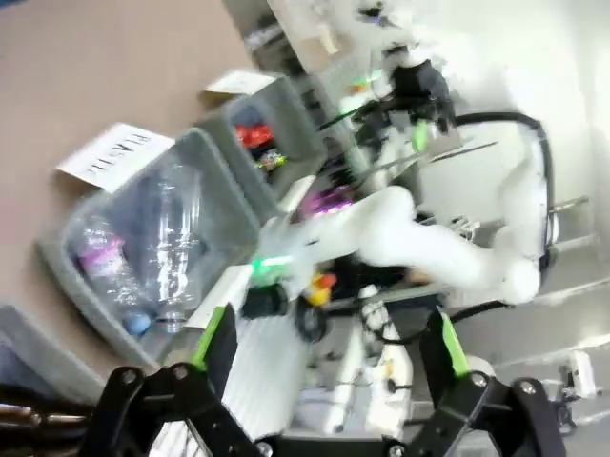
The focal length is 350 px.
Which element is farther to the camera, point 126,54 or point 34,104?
point 126,54

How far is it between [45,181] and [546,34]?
9.863 ft

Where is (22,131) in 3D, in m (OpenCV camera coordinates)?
(-0.336, -0.127, 0.313)

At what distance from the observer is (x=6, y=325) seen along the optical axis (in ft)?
0.773

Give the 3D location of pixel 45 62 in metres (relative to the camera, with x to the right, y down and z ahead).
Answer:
(-0.336, -0.232, 0.331)

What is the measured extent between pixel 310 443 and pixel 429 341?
67 mm

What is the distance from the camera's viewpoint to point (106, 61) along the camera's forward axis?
42.4 centimetres

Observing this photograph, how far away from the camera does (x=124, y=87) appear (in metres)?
0.459

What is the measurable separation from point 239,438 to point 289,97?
0.738 meters

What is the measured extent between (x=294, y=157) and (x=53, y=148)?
539 mm

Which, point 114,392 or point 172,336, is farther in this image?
point 172,336

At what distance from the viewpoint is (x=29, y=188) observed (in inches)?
12.87

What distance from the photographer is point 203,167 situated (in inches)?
20.56

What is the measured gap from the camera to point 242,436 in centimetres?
7.6

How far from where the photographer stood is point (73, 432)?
0.264 metres

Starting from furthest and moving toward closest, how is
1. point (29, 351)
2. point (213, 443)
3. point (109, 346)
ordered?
point (109, 346) > point (29, 351) > point (213, 443)

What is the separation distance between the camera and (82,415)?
0.915 ft
